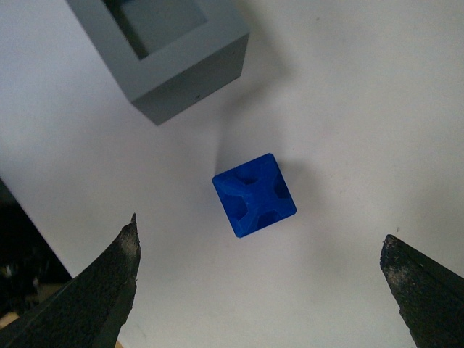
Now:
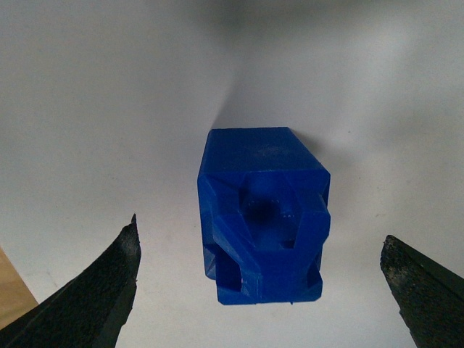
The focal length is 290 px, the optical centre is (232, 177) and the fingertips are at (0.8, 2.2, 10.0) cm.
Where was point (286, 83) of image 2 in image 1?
[245, 137]
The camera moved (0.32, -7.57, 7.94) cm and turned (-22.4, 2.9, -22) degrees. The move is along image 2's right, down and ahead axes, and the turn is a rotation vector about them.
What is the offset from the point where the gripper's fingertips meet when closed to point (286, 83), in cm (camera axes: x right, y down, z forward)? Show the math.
Same point in image 1: (245, 137)
Lens distortion: small
With the camera's turn undone = (245, 137) rotated by (22.4, -2.9, 22) degrees = (271, 18)
Parallax in y = 18 - 83 = -65 px
Pixels from centre = 18 - 177 = -159 px
Depth = (focal length × move down - pixels from centre × move ahead) / parallax = (290 × (-7.57) - (-159) × 7.94) / (-65) = (-2195.3 - (-1262.46)) / (-65) = -932.84 / (-65) = 14.4 cm
Right of the camera = (x - centre x) × depth / focal length = (286 - 232) × 14.4 / 290 = 2.7 cm
Down from the camera = (y - centre y) × depth / focal length = (83 - 177) × 14.4 / 290 = -4.7 cm
From the fingertips = (right, down, depth) - fingertips = (2.7, -4.7, 14.4) - (0.8, 2.2, 10.0) = (1.9, -6.9, 4.4) cm
Would the fingertips close on that exact spot? no
